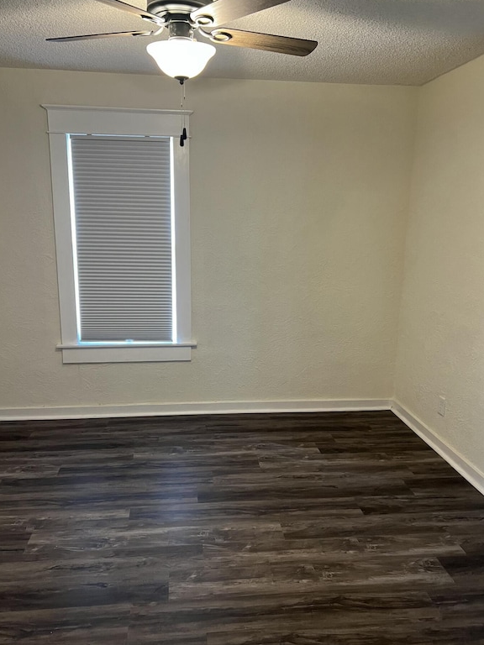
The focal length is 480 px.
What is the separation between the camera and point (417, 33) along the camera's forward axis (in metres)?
2.46

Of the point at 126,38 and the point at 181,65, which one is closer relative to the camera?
the point at 181,65

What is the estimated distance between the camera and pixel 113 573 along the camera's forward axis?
2.12 metres

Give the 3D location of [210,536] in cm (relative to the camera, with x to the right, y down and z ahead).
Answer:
(-16, 107, 238)

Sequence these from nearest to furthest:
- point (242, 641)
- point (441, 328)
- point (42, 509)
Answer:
point (242, 641) < point (42, 509) < point (441, 328)

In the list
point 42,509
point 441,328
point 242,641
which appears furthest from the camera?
point 441,328

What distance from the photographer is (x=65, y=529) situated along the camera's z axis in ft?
7.90

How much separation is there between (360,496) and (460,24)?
2.49 metres

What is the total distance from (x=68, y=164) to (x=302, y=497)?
268 centimetres

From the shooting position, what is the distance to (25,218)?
339cm

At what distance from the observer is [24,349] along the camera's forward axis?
357 cm

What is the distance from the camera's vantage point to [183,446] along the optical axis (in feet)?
10.8

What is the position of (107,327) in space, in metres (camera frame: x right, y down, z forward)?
(-1.02, 0.04, 3.64)

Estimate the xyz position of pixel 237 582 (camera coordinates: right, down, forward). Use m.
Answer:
(-0.02, 1.14, 2.08)

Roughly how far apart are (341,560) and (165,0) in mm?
2514

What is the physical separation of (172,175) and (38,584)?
263cm

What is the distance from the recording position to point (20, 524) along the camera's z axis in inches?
96.0

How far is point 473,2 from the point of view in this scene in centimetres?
210

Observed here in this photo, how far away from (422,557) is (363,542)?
0.89 feet

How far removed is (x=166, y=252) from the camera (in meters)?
3.57

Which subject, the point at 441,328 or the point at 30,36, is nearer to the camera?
the point at 30,36

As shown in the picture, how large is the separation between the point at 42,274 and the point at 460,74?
10.1 feet
